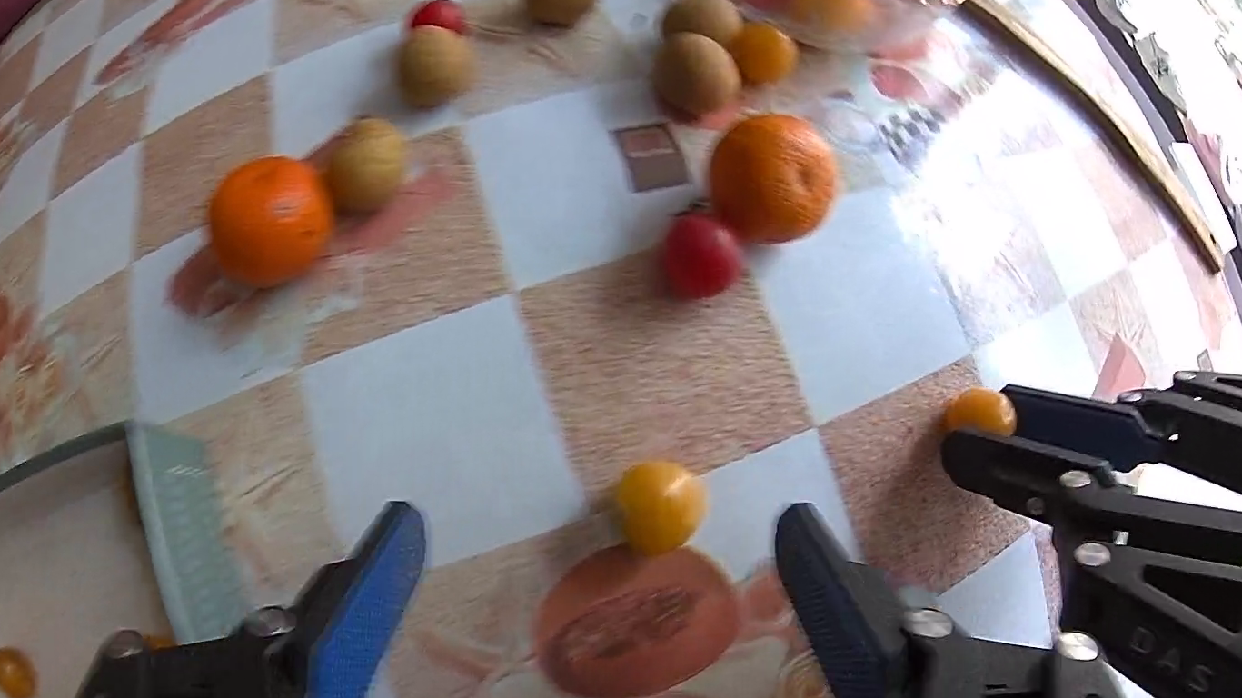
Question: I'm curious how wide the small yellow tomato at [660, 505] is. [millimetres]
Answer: 22 mm

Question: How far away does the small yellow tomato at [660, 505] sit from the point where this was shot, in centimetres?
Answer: 12 cm

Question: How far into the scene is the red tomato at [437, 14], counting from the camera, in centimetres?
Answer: 16 cm

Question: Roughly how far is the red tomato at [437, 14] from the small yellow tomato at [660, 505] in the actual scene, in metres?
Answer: 0.17 m

